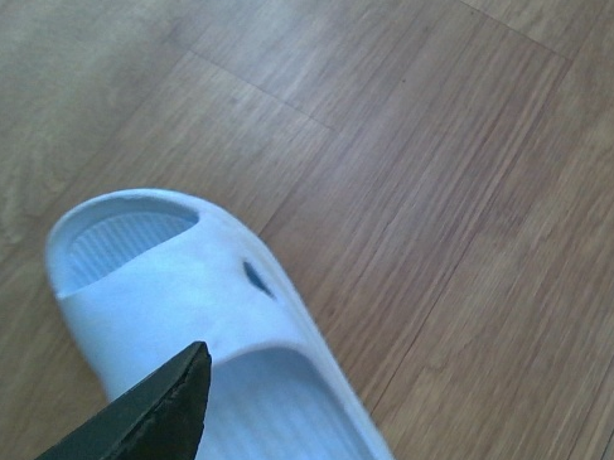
the pale blue slipper at pixel (178, 305) fingertip range	154 millimetres.
